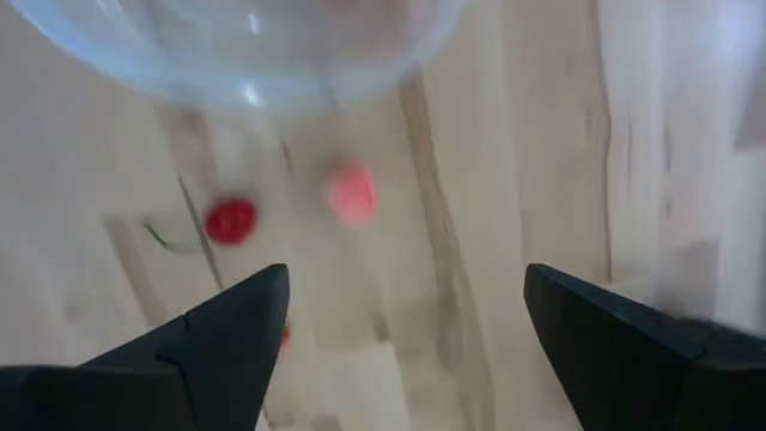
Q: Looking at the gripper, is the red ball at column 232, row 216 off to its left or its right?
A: left
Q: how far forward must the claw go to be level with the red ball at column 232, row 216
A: ~7.9 cm
